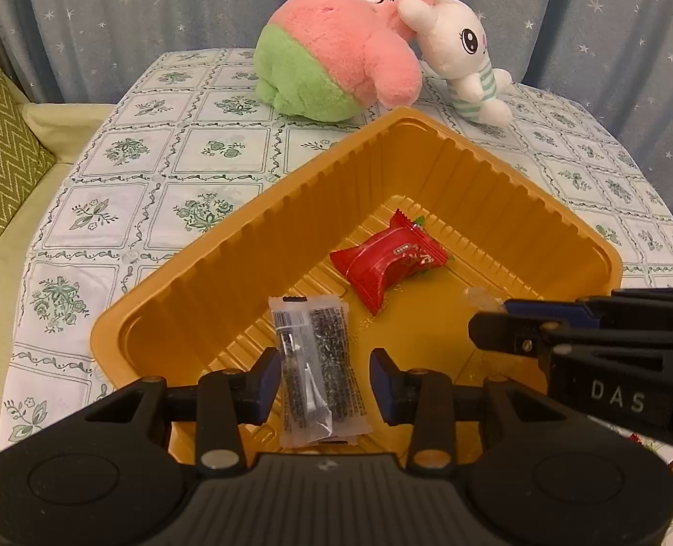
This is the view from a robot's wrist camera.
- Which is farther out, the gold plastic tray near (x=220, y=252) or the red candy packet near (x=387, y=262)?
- the red candy packet
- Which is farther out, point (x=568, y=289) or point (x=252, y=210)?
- point (x=568, y=289)
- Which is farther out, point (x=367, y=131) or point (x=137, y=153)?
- point (x=137, y=153)
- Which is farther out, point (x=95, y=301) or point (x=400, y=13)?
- point (x=400, y=13)
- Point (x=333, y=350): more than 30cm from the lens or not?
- no
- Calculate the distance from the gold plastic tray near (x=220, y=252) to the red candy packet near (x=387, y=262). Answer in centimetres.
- 10.0cm
